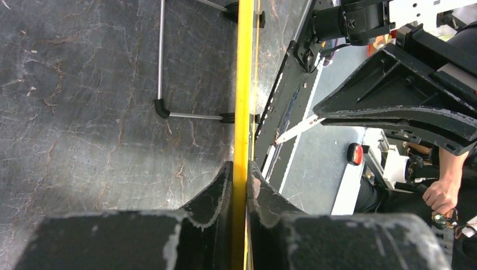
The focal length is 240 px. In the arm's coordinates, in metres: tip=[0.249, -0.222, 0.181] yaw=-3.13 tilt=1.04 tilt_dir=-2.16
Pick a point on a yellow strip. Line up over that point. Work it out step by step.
Yellow strip: at (244, 34)
Spot straight below the gripper: (133, 142)
Gap right in the image: about -0.026 m (as if seen from straight overhead; perspective puts the point's pixel right of the landing spot)
Gap up in the image: about 0.065 m
Image right, in the arm's axes = (cos(yaw), sin(yaw)) = (cos(-3.13), sin(-3.13)) = (-1.000, -0.012)
Image up, in the arm's axes = (-sin(yaw), cos(yaw)) = (0.012, -1.000)
Move = gap right * image right + gap up * image up = -0.026 * (-1.000, -0.012) + 0.065 * (0.012, -1.000) = (0.027, -0.065) m
New position = tip + move = (0.249, -0.222) + (0.027, -0.065) = (0.276, -0.287) m
Length of the move = sqrt(0.027^2 + (-0.065)^2) = 0.070 m
Lined up before moving (within 0.02 m)? 0.070 >= 0.02, so no
